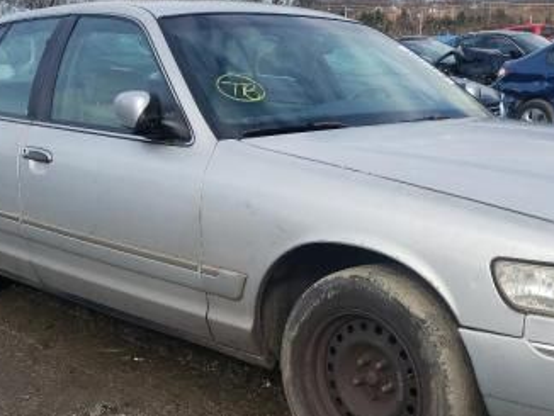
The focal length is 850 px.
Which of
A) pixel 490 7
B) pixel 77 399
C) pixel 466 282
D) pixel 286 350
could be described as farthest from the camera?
pixel 490 7

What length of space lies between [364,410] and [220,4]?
1978 millimetres

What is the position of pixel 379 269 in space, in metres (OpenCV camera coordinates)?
(0.31, 0.19, 2.57)

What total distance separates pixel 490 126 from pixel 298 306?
1234 millimetres

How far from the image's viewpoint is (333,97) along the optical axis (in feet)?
11.3

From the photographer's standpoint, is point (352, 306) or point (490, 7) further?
point (490, 7)

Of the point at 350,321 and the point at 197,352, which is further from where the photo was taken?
the point at 197,352

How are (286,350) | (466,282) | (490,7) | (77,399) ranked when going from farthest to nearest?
(490,7)
(77,399)
(286,350)
(466,282)

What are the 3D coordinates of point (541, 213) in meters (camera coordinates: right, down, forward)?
(0.73, 0.01, 2.28)

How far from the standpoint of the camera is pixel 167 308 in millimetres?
3272

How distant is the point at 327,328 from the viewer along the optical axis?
107 inches

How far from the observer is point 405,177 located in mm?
2602

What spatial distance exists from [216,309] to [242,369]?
785mm

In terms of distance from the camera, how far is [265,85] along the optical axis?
3.33 meters

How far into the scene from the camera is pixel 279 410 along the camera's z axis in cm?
334

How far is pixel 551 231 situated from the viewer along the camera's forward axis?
2.21m

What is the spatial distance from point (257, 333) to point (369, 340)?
51 cm

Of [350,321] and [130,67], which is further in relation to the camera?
[130,67]

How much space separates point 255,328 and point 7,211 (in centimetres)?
160

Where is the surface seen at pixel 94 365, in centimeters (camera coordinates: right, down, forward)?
(-82, 72, 389)

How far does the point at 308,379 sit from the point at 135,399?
0.98 meters

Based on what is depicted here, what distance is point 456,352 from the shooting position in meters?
2.37

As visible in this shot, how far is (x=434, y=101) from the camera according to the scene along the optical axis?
3719 mm
